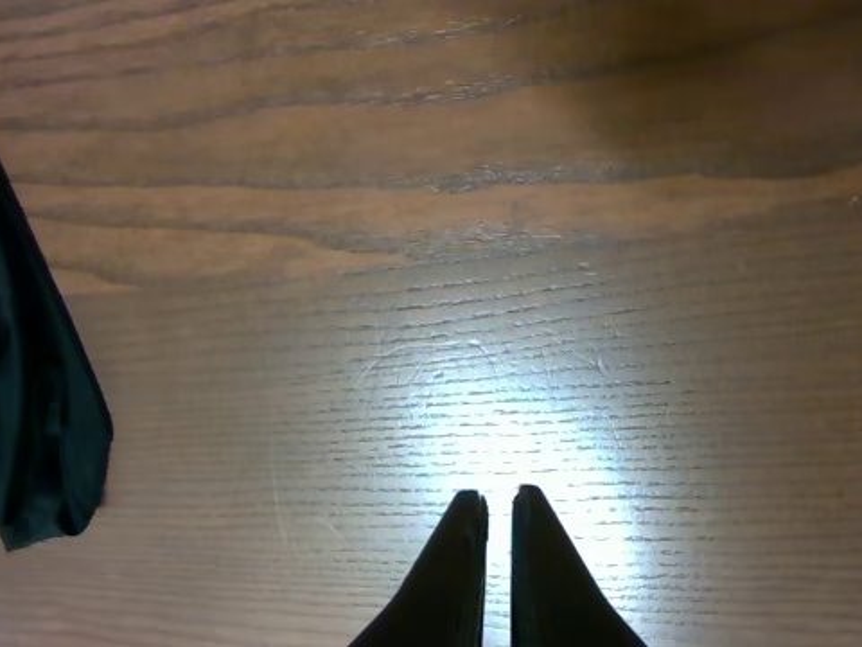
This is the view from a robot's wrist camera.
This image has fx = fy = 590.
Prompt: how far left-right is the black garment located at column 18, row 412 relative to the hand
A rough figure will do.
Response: 7in to the left

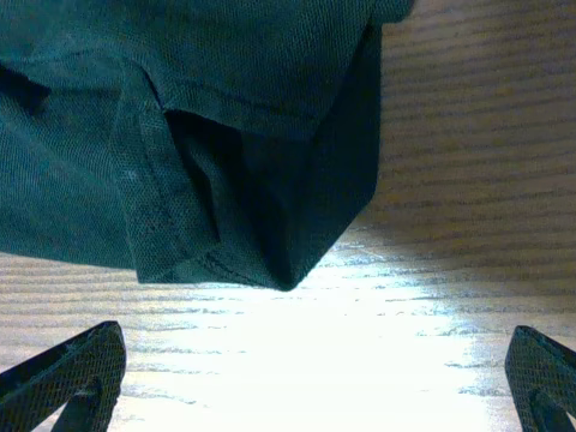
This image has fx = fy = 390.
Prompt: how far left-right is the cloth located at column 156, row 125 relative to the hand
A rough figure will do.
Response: 2in to the left

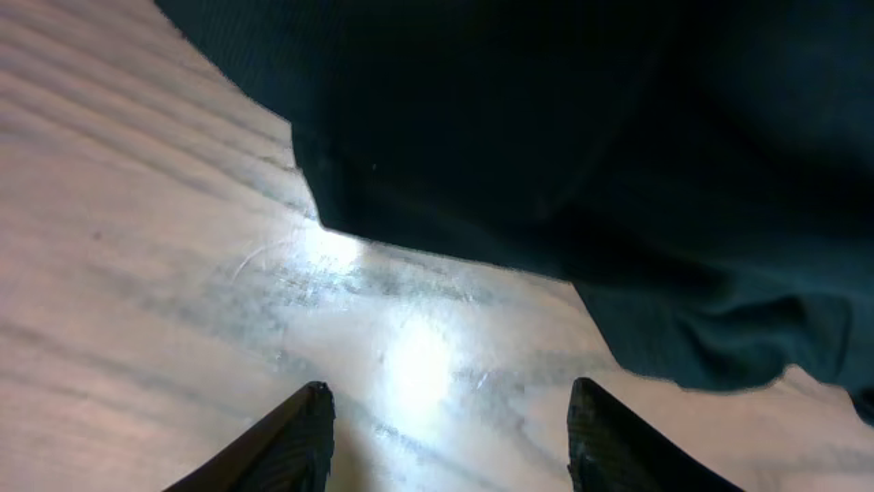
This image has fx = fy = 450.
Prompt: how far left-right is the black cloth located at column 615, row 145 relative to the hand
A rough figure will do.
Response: 2in to the right

